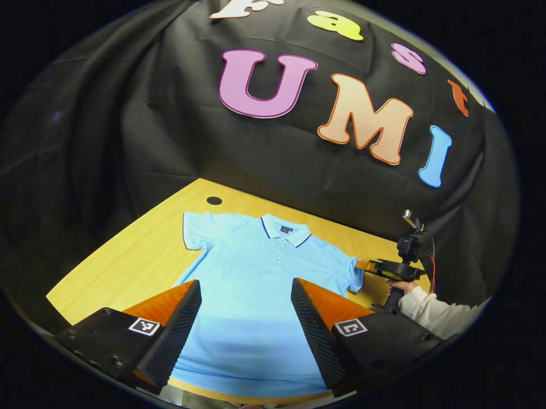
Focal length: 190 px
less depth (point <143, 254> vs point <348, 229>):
Point <143, 254>
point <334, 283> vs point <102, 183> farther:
Point <102, 183>
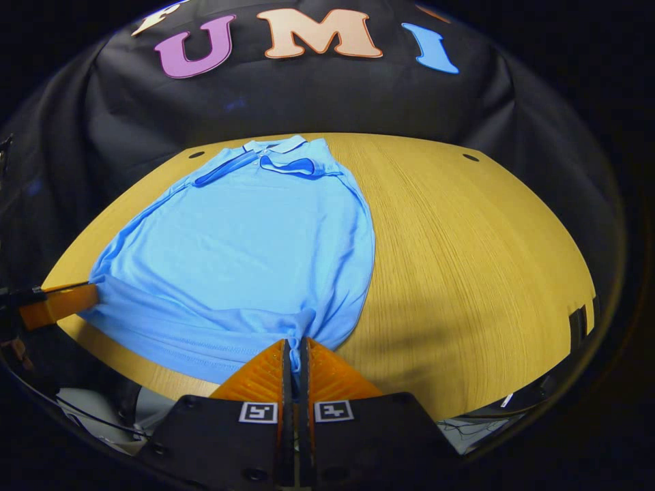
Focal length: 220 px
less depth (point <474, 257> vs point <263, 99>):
Point <474, 257>
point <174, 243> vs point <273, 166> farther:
Point <273, 166>
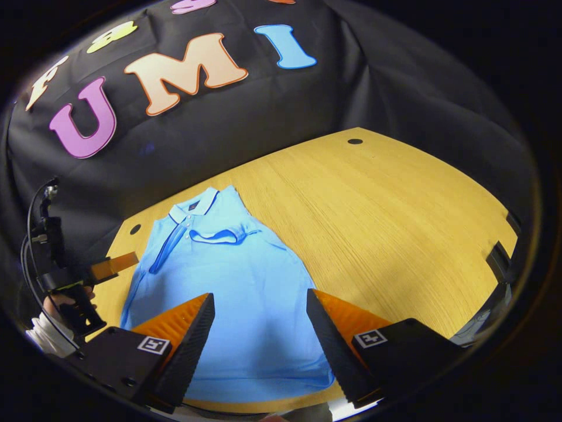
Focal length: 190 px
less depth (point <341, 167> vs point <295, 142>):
Point <341, 167>
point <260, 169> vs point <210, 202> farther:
Point <260, 169>
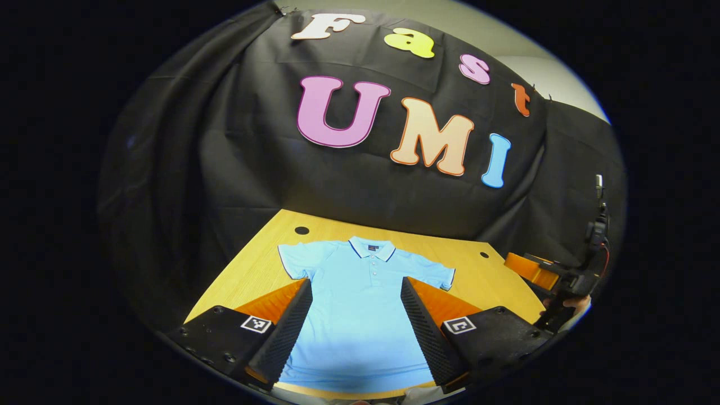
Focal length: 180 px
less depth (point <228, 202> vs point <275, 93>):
Point <275, 93>
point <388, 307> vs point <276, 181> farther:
Point <276, 181>
